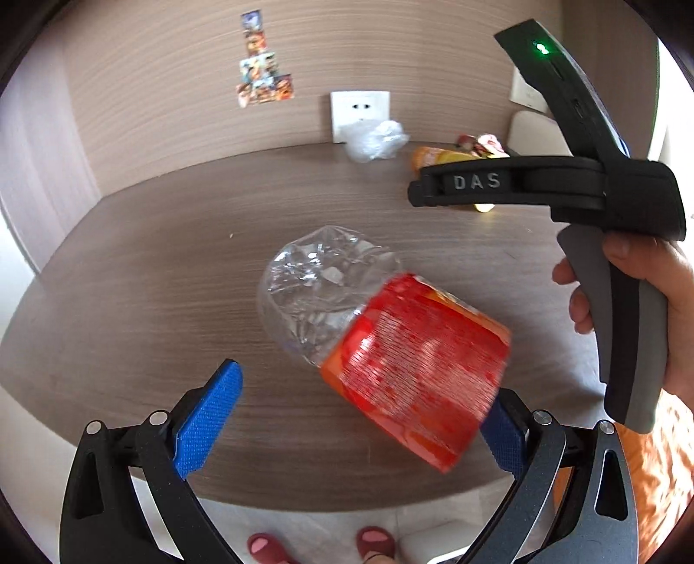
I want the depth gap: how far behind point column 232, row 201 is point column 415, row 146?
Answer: 4.1 inches farther.
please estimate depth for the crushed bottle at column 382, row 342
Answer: Roughly 3.4 inches.
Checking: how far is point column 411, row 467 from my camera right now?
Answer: Point column 411, row 467 sits about 3.7 inches away.
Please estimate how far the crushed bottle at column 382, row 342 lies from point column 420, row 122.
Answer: ~15.8 inches
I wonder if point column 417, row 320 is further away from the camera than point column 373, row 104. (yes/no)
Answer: no
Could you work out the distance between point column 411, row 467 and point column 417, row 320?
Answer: About 2.6 inches apart.
